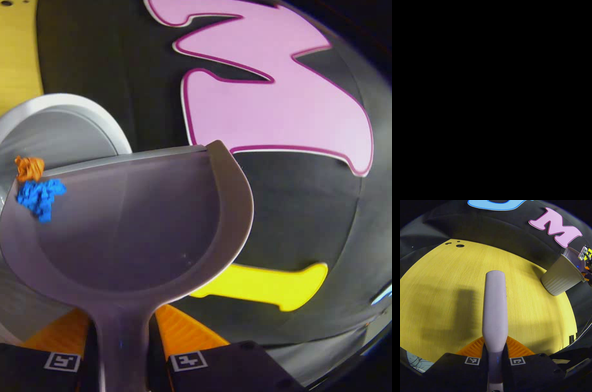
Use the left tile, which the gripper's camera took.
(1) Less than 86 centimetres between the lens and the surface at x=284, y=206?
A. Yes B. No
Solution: A
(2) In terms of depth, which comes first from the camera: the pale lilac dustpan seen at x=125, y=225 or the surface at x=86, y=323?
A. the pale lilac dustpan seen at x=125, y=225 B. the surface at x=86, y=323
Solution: B
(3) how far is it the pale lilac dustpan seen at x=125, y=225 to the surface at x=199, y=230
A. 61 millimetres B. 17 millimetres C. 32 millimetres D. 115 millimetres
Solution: A
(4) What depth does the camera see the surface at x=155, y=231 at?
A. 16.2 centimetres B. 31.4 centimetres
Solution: A
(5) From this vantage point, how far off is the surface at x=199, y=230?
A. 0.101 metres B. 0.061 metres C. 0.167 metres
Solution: C
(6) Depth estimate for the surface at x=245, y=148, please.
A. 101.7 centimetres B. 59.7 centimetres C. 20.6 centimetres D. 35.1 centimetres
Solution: D
